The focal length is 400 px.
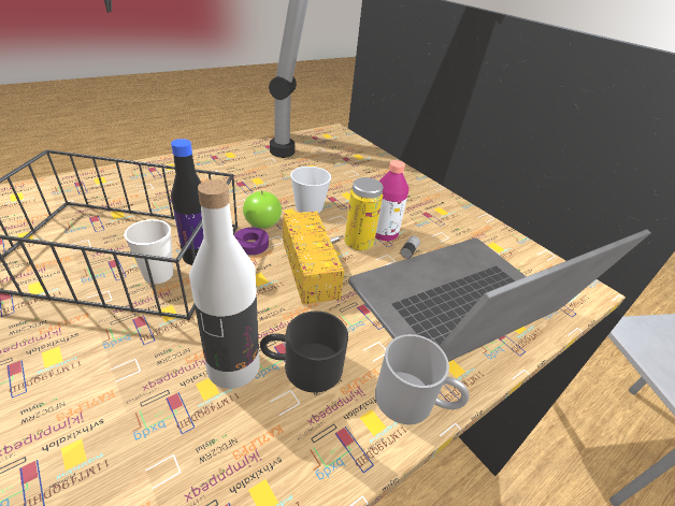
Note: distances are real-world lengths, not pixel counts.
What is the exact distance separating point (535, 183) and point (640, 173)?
0.672 feet

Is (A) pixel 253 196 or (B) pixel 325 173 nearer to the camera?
(A) pixel 253 196

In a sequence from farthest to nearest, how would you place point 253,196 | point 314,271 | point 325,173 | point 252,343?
point 325,173 → point 253,196 → point 314,271 → point 252,343

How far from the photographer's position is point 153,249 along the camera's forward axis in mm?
654

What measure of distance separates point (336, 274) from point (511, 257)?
423 millimetres

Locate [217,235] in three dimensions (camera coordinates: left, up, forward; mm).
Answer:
(127, 18, 425)

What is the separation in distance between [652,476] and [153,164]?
159.4cm

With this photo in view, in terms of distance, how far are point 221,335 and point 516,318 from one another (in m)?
0.44

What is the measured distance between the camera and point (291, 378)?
0.57 m

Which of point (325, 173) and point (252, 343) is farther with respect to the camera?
point (325, 173)

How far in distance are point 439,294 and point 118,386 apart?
1.749ft

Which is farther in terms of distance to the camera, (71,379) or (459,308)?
(459,308)

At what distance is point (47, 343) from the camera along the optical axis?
0.59 metres

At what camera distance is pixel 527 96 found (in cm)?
88.7

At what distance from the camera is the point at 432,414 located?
56.2 cm

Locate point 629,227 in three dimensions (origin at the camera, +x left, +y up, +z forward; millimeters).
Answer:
(-581, 51, 803)

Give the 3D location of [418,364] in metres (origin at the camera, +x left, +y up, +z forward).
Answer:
(-0.118, -0.163, 0.586)

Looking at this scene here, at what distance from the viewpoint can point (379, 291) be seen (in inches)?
28.72

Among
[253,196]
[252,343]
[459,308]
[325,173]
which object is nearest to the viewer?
[252,343]

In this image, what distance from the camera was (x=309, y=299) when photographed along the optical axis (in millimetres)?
697

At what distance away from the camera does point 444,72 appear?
1.04 meters

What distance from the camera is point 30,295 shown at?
653 mm

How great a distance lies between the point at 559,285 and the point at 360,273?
13.07 inches
